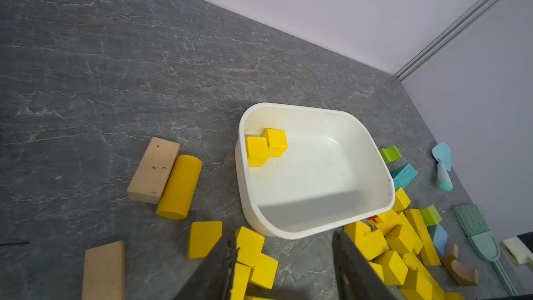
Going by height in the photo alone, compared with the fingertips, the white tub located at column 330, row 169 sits higher.
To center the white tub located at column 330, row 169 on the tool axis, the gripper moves 92 mm to the right and 128 mm down.
